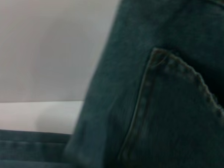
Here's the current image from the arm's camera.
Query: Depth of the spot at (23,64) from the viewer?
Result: 11.8 inches, roughly.
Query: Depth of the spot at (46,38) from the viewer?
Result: 11.2 inches, roughly.
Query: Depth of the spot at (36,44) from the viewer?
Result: 11.2 inches, roughly.
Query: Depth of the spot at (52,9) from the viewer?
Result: 10.3 inches, roughly.
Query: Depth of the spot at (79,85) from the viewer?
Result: 14.5 inches, roughly.
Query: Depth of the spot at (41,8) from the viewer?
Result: 10.1 inches, roughly.
